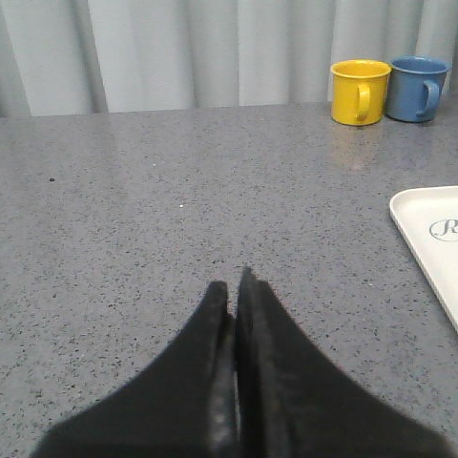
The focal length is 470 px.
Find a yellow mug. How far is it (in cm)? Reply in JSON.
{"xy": [360, 80], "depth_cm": 58.3}
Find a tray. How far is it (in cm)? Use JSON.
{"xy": [438, 219], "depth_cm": 42.3}
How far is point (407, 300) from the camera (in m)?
0.343
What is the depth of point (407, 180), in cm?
49.2
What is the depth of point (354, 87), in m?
0.592
